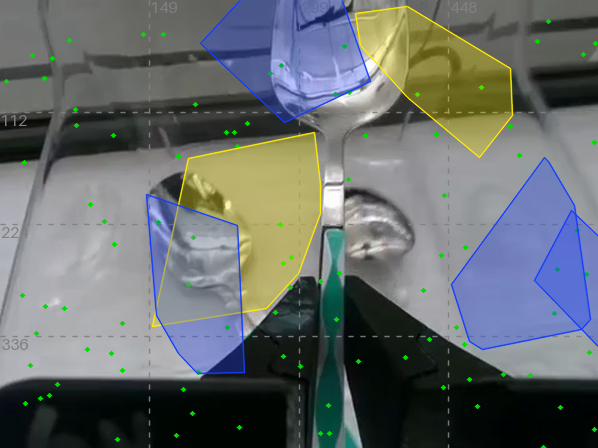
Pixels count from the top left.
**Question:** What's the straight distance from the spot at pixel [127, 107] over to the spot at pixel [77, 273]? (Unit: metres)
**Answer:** 0.099 metres

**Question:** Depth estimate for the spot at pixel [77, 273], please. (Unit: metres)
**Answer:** 0.194 metres

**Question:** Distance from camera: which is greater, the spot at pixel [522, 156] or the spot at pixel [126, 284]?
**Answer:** The spot at pixel [522, 156]

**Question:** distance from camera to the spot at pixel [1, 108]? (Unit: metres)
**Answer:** 0.235 metres

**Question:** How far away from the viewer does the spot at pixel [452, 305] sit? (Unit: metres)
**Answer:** 0.190 metres

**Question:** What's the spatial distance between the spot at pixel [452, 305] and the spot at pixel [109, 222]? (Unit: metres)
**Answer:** 0.177 metres

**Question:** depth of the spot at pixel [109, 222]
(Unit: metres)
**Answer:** 0.209 metres

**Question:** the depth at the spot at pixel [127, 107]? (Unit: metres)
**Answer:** 0.230 metres

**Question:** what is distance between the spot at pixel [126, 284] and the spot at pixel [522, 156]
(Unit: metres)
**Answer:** 0.226 metres

